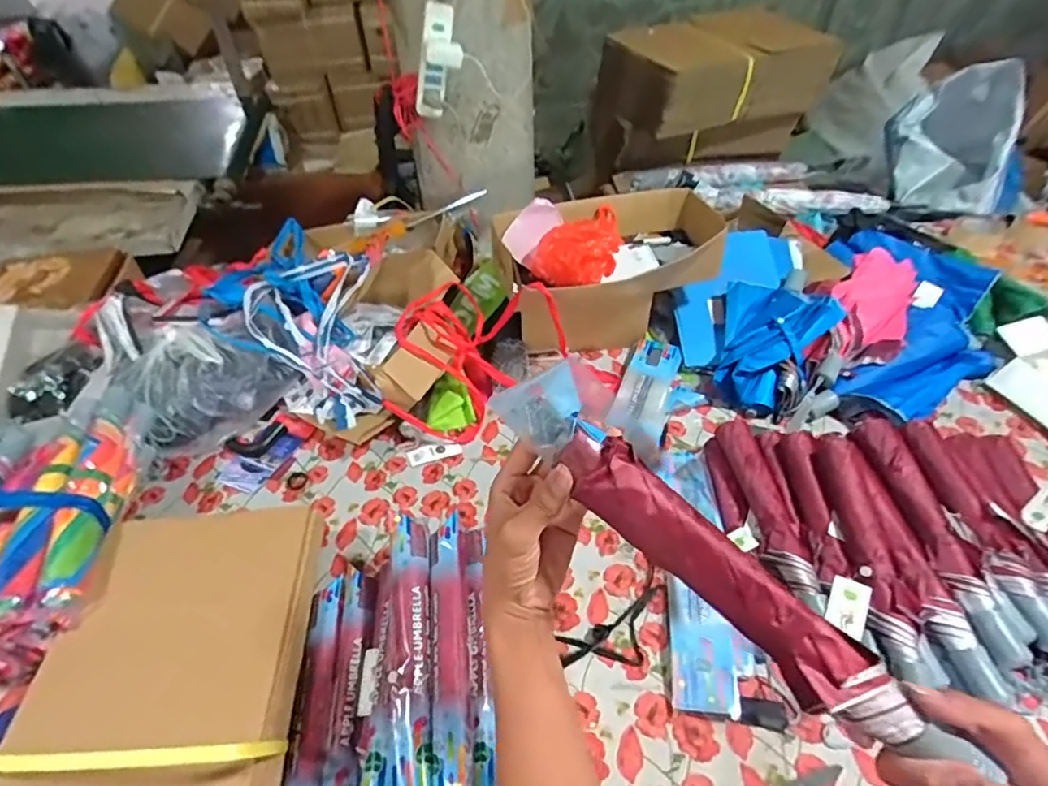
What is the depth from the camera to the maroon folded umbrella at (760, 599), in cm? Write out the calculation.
Edge pixels: (577, 430), (985, 773)
Physical span across the view ≈ 35.1 cm
Span in the image = sqrt((985 - 577)^2 + (773 - 430)^2) = 533 px
Focal length ≈ 560 px
Distance from the camera = focal length * physical span / span in the image = 560 * 35.1 / 533 = 36.9 cm
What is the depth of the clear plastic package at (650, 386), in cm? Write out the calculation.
Edge pixels: (655, 340), (628, 438)
Physical span across the view ≈ 18.6 cm
Span in the image = sqrt((655 - 628)^2 + (438 - 340)^2) = 102 px
Distance from the camera = focal length * physical span / span in the image = 560 * 18.6 / 102 = 102.1 cm
